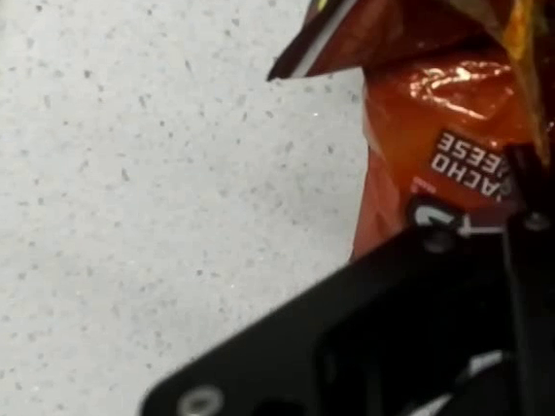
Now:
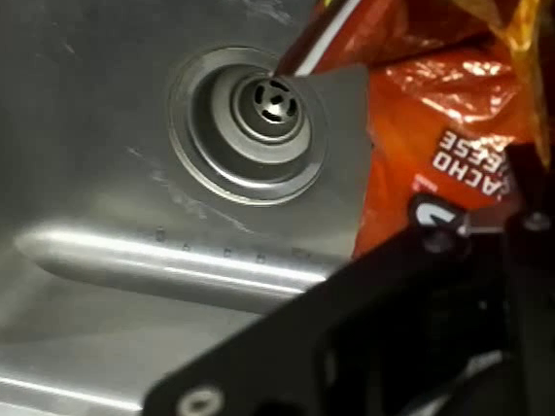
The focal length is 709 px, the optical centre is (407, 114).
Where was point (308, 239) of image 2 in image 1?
out of view
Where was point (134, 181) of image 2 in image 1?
out of view
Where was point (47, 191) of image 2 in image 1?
out of view
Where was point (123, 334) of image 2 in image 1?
out of view
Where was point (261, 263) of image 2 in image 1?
out of view
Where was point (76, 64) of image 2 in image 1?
out of view
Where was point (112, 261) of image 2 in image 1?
out of view
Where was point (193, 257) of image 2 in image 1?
out of view
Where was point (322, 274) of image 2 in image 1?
out of view
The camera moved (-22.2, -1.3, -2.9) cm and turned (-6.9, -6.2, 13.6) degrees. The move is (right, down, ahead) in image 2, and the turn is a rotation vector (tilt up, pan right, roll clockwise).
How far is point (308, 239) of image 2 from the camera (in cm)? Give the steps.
Same point in image 1: out of view, so can't triangulate
Estimated depth ~ 49.8 cm
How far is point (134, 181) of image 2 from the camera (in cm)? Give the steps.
Same point in image 1: out of view, so can't triangulate
Estimated depth ~ 51.4 cm
